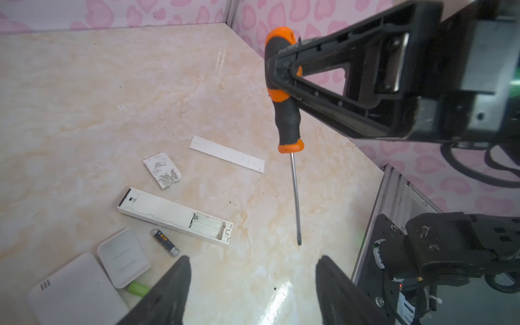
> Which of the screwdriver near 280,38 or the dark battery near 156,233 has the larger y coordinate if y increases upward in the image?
the screwdriver
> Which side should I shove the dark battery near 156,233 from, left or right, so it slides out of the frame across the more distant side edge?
left
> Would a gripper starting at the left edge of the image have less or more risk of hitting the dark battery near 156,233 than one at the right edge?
more
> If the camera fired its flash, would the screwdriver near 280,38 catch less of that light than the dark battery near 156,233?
no
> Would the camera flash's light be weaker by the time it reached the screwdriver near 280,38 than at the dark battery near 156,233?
no
